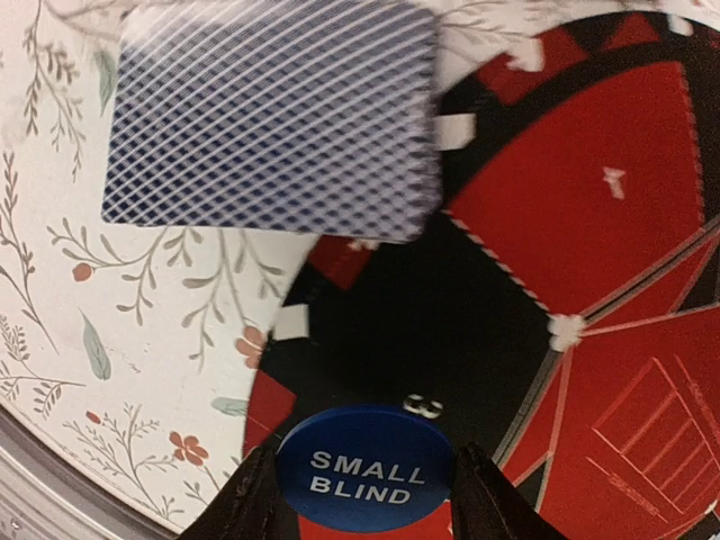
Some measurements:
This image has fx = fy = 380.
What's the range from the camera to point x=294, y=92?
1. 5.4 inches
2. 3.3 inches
2.
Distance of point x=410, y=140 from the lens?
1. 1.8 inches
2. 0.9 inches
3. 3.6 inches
3.
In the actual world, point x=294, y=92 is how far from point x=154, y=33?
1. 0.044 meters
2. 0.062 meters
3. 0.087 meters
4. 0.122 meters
1.
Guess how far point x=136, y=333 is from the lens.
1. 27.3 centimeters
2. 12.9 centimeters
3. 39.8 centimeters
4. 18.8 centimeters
2.
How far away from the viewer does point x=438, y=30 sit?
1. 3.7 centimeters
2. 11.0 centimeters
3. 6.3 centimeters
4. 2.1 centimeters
2.
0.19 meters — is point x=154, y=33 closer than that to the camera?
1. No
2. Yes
2.
